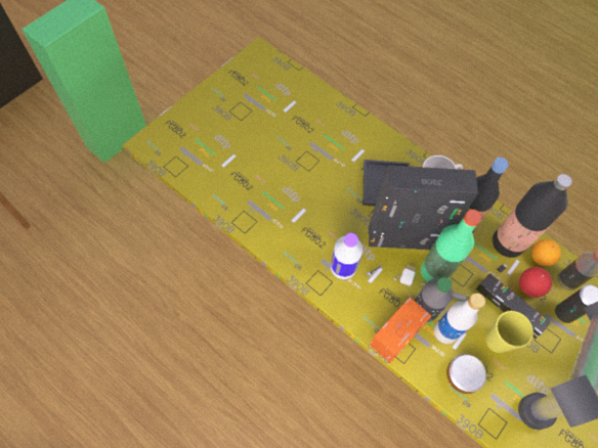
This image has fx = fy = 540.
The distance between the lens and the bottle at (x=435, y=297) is 4 feet.
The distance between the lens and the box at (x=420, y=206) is 4 feet.
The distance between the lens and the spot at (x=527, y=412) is 4 feet.
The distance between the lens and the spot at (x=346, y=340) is 7 feet.
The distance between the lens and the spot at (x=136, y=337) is 7 feet.
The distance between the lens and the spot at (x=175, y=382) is 7 feet.
